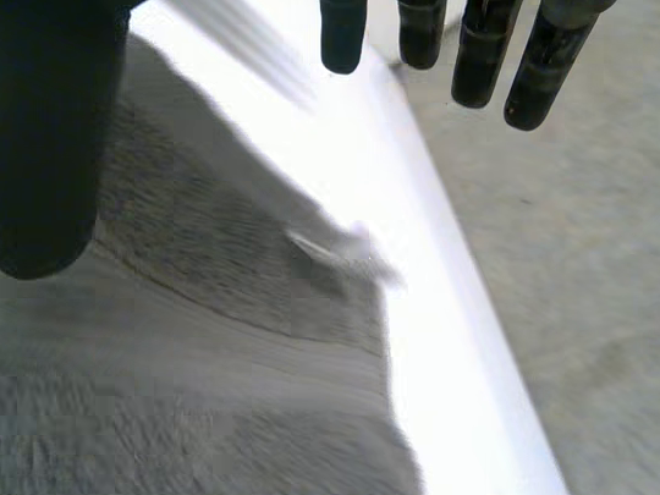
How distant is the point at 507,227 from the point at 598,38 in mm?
304

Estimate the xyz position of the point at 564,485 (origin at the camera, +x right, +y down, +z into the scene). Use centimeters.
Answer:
(27.2, 27.7, 56.3)

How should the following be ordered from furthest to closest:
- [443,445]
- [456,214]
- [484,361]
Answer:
1. [456,214]
2. [484,361]
3. [443,445]

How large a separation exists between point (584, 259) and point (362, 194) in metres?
0.34

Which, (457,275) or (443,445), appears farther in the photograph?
(457,275)

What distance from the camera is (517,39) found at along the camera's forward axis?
0.76m

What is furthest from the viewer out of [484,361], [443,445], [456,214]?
[456,214]

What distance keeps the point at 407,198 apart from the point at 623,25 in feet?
1.38

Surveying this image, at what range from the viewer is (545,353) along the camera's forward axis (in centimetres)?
61.8

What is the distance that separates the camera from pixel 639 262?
1.916ft

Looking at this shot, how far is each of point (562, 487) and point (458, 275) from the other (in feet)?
0.87

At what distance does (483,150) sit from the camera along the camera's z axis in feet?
2.43

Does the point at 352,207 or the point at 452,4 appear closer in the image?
the point at 352,207

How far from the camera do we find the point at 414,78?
855 mm

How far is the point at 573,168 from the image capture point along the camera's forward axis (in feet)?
2.15

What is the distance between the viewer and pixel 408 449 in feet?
0.99

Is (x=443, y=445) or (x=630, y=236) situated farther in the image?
(x=630, y=236)

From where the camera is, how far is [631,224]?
23.58 inches

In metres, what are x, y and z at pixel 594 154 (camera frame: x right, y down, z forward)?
(0.357, -0.125, 0.645)

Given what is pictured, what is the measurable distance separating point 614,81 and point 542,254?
0.856 ft

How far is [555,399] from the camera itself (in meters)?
0.60

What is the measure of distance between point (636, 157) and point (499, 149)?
0.590ft

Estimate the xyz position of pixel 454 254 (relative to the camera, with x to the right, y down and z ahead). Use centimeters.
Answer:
(16.2, 0.9, 63.3)
